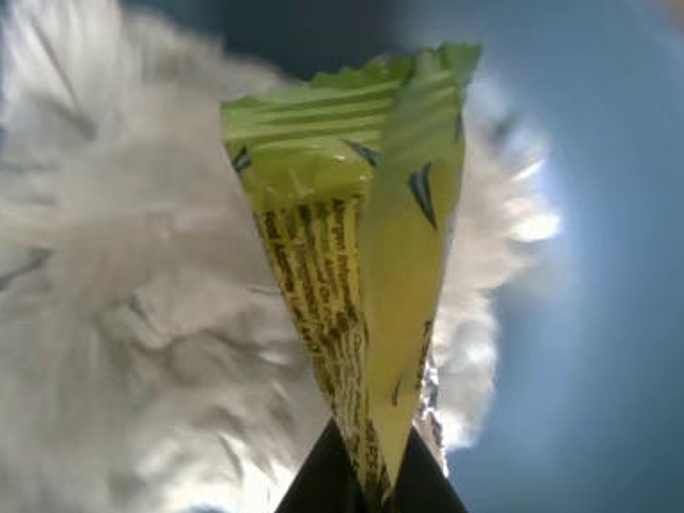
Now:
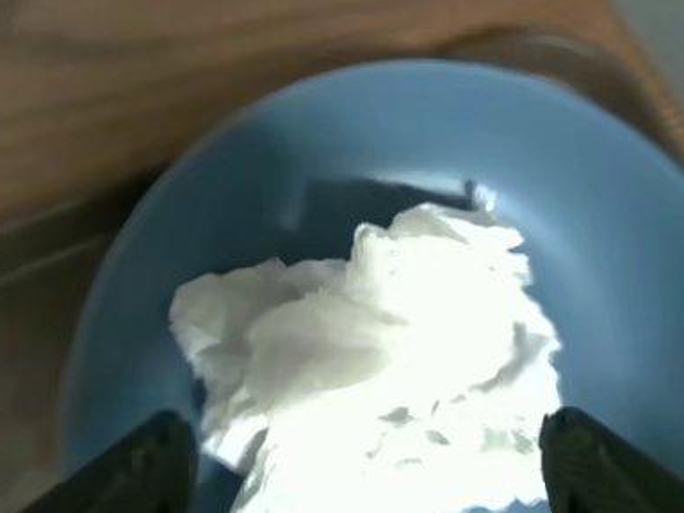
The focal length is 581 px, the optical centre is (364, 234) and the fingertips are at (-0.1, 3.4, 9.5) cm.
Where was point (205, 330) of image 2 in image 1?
[57, 68]
